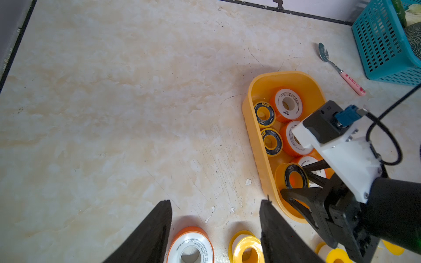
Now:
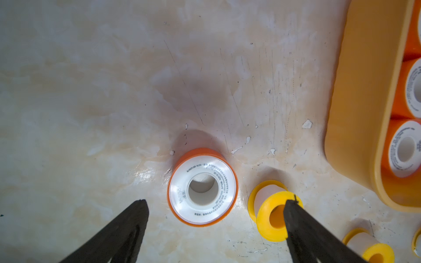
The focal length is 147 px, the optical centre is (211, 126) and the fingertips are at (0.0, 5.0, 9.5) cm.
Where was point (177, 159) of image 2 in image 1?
[169, 243]
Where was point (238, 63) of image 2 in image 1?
[192, 164]
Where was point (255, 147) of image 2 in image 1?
[220, 212]
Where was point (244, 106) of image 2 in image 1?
[204, 187]
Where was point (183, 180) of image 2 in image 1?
[175, 258]
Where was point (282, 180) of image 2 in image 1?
[247, 227]
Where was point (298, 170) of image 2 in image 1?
[255, 216]
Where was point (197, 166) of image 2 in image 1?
[182, 243]
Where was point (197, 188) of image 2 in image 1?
[189, 259]
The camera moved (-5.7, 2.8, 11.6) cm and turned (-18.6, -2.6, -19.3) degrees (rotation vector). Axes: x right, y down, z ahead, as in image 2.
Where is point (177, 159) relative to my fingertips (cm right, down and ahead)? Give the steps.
Same point in image 1: (169, 243)
Lens distortion: small, but non-square pixels can throw off triangulation
Depth ≈ 16.1 cm
Right of the camera ≈ -3.8 cm
Down from the camera ≈ 3.3 cm
Offset = (right, down, depth) - fingertips = (-3.8, 3.3, 16.1) - (0.0, 5.0, 9.5) = (-3.8, -1.7, 6.6) cm
Is that point where the fingertips would close? no
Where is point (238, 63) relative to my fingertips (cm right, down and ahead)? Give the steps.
Same point in image 1: (192, 164)
Lens distortion: small, but non-square pixels can throw off triangulation
Depth ≈ 16.2 cm
Right of the camera ≈ 2.9 cm
Down from the camera ≈ -6.5 cm
Offset = (right, down, depth) - fingertips = (2.9, -6.5, 16.2) - (0.0, 5.0, 9.5) = (2.9, -11.5, 6.7) cm
Is that point where the fingertips would close? no
